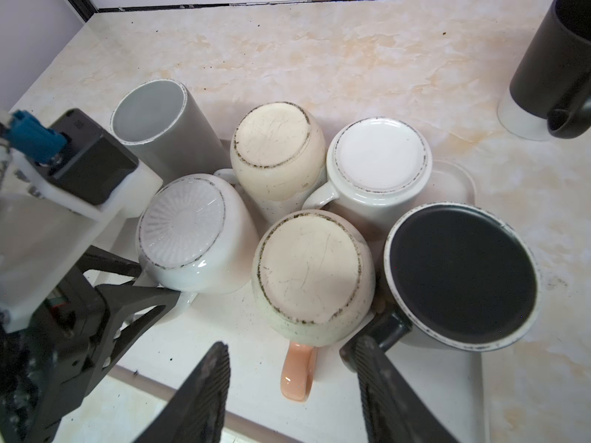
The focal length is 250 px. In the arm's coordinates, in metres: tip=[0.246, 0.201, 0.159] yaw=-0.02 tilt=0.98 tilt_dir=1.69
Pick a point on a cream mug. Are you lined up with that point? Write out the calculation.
Cream mug: pixel (313, 263)
Spot straight below the gripper: (316, 352)
Gap right in the picture ≈ 0.005 m
Gap up in the picture ≈ 0.048 m
Picture right, in the arm's axes = (cos(yaw), sin(yaw)) = (cos(-0.02), sin(-0.02)) = (1.000, -0.020)
Picture up, in the arm's axes = (-sin(yaw), cos(yaw)) = (0.020, 1.000)
Move = gap right × picture right + gap up × picture up = 0.005 × (1.000, -0.020) + 0.048 × (0.020, 1.000) = (0.006, 0.048) m
Target = tip + move = (0.246, 0.201) + (0.006, 0.048) = (0.252, 0.249) m
Length of the move = √(0.006² + 0.048²) = 0.048 m
Lined up (within 0.02 m)? 0.048 ≥ 0.02, so no
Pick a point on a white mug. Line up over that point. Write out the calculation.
White mug: pixel (379, 155)
Spot straight below the gripper: (316, 352)
Gap right in the picture ≈ 0.061 m
Gap up in the picture ≈ 0.130 m
Picture right, in the arm's axes = (cos(yaw), sin(yaw)) = (cos(-0.02), sin(-0.02)) = (1.000, -0.020)
Picture up, in the arm's axes = (-sin(yaw), cos(yaw)) = (0.020, 1.000)
Move = gap right × picture right + gap up × picture up = 0.061 × (1.000, -0.020) + 0.130 × (0.020, 1.000) = (0.064, 0.129) m
Target = tip + move = (0.246, 0.201) + (0.064, 0.129) = (0.310, 0.330) m
Length of the move = √(0.064² + 0.129²) = 0.144 m
Lined up before the move (within 0.02 m)? 0.144 ≥ 0.02, so no
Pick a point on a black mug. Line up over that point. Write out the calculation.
Black mug: pixel (539, 108)
Spot straight below the gripper: (316, 352)
Gap right in the picture ≈ 0.226 m
Gap up in the picture ≈ 0.194 m
Picture right, in the arm's axes = (cos(yaw), sin(yaw)) = (cos(-0.02), sin(-0.02)) = (1.000, -0.020)
Picture up, in the arm's axes = (-sin(yaw), cos(yaw)) = (0.020, 1.000)
Move = gap right × picture right + gap up × picture up = 0.226 × (1.000, -0.020) + 0.194 × (0.020, 1.000) = (0.230, 0.189) m
Target = tip + move = (0.246, 0.201) + (0.230, 0.189) = (0.476, 0.390) m
Length of the move = √(0.230² + 0.189²) = 0.298 m
Lined up before the move (within 0.02 m)? 0.298 ≥ 0.02, so no
